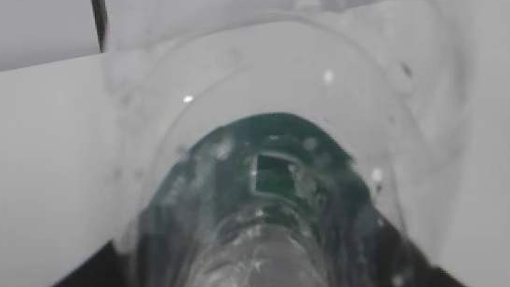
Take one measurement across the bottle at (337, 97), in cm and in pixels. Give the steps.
Real span: about 19.6 cm
Edges: (114, 97), (467, 97)
Span in the image = 467 - 114 = 353 px
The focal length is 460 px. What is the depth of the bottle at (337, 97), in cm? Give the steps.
Depth = focal length * real span / span in the image = 460 * 19.6 / 353 = 25.5 cm
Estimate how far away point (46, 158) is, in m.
0.206
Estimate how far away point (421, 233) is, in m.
0.182
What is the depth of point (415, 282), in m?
0.076
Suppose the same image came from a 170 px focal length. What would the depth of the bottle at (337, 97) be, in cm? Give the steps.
Depth = focal length * real span / span in the image = 170 * 19.6 / 353 = 9.4 cm
